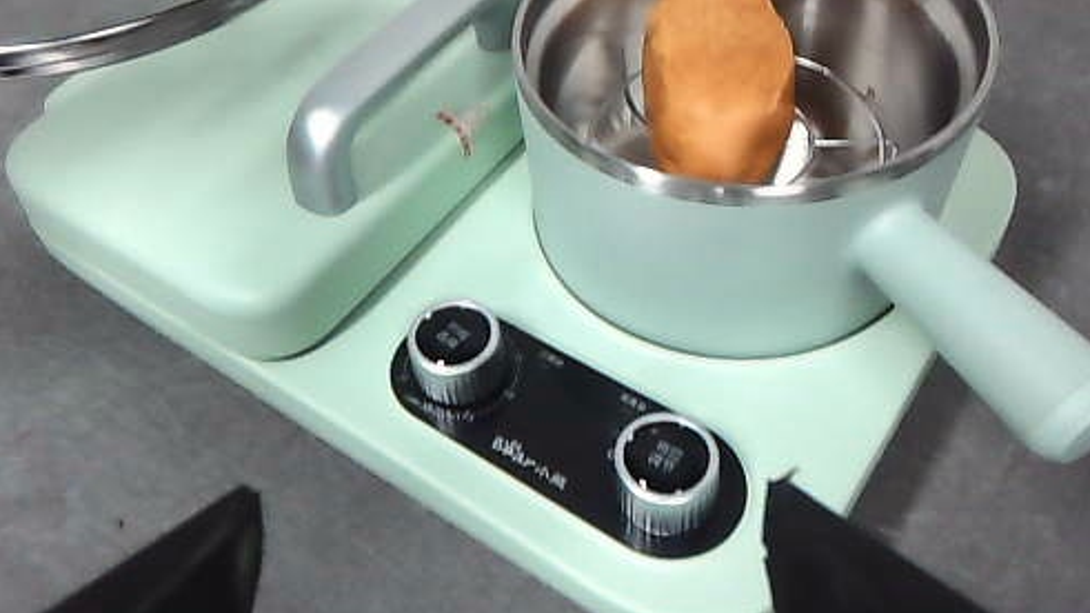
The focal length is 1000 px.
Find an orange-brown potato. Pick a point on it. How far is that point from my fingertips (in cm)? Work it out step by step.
Where the fingertips would meet: pixel (518, 517), depth: about 12.3 cm
Orange-brown potato: pixel (715, 74), depth: about 33.3 cm
Forward = object depth - fingertip depth = 33.3 - 12.3 = 21.0 cm
Right of the fingertips: about 6.7 cm
Down from the fingertips: about -9.7 cm
Straight-line distance = sqrt(forward^2 + right^2 + down^2) = sqrt(21.0^2 + 6.7^2 + (-9.7)^2) = 24.1 cm
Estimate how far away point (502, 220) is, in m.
0.408
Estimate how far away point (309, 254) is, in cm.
36.2
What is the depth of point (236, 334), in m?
0.364
